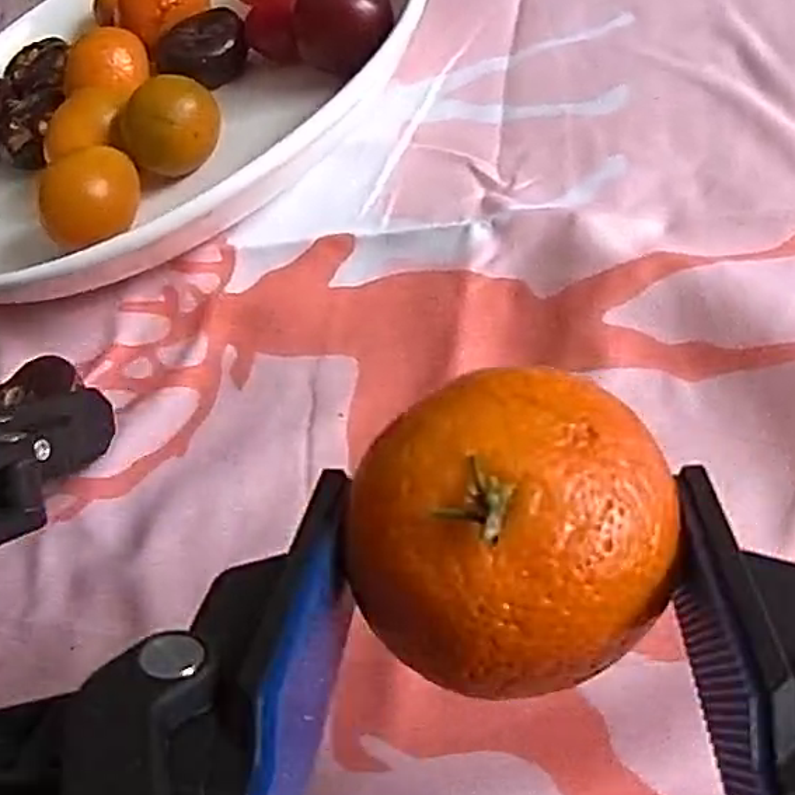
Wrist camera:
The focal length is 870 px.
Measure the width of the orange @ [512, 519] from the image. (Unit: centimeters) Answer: 4.3 cm.
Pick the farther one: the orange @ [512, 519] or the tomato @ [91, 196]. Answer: The tomato.
